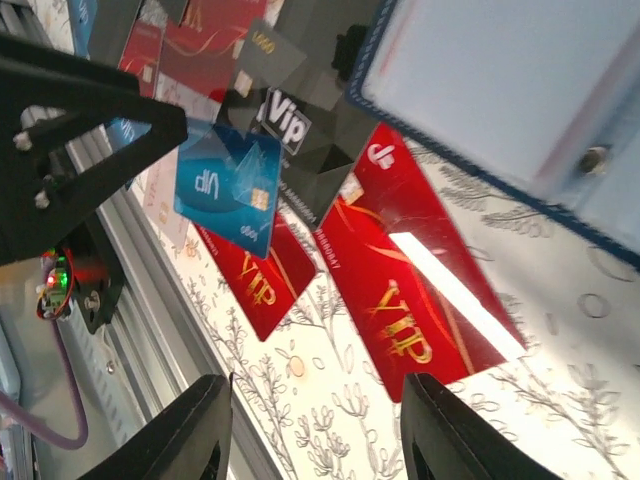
Which way the black VIP card seen at (285, 104) moves to reach the red card seen at (430, 317), left or right in the image: right.
If the robot picked up the blue card seen at (230, 160), it would carry it to the red card seen at (430, 317) by moving it to the right in the frame.
toward the red card seen at (430, 317), the camera-relative depth direction for the blue card seen at (230, 160): closer
Along the image's vertical axis, the blue card seen at (230, 160) is displaced from the red card seen at (430, 317) in this direction: up.
Sliding the red card seen at (430, 317) over to the black VIP card seen at (285, 104) would move it in the image in this vertical direction: up.
